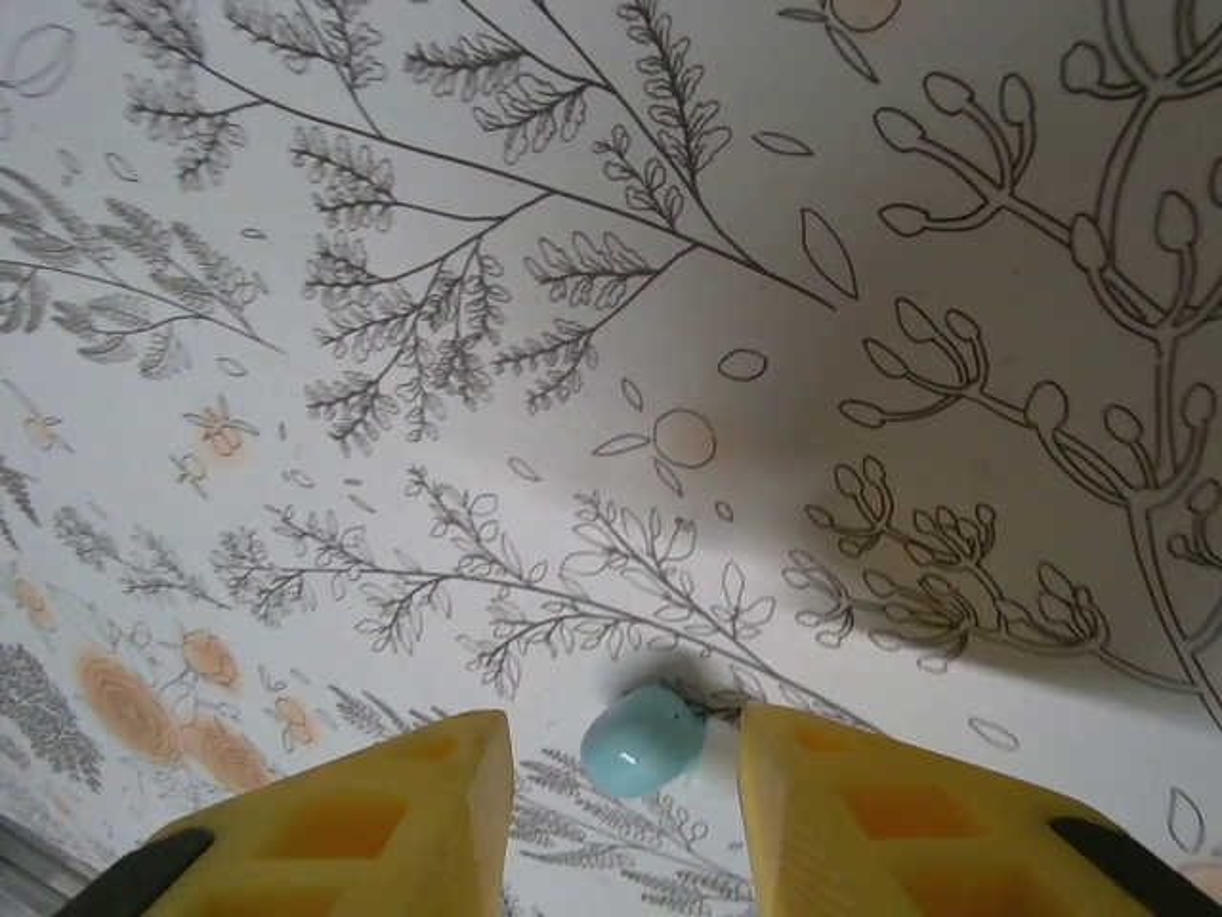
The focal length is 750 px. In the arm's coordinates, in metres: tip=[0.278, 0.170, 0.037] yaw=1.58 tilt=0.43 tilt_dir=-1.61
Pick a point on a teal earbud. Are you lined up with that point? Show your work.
Teal earbud: at (646, 736)
Going straight down, the gripper lands at: (695, 623)
Gap right in the picture ≈ -0.004 m
Gap up in the picture ≈ -0.016 m
Picture right, in the arm's axes = (cos(yaw), sin(yaw)) = (cos(1.58), sin(1.58)) = (-0.009, 1.000)
Picture up, in the arm's axes = (-sin(yaw), cos(yaw)) = (-1.000, -0.009)
Move = gap right × picture right + gap up × picture up = -0.004 × (-0.009, 1.000) + (-0.016) × (-1.000, -0.009) = (0.016, -0.004) m
Target = tip + move = (0.278, 0.170) + (0.016, -0.004) = (0.294, 0.166) m
Distance to move = √(0.016² + (-0.004)²) = 0.016 m
Lined up (within 0.02 m)? 0.016 < 0.02, so yes
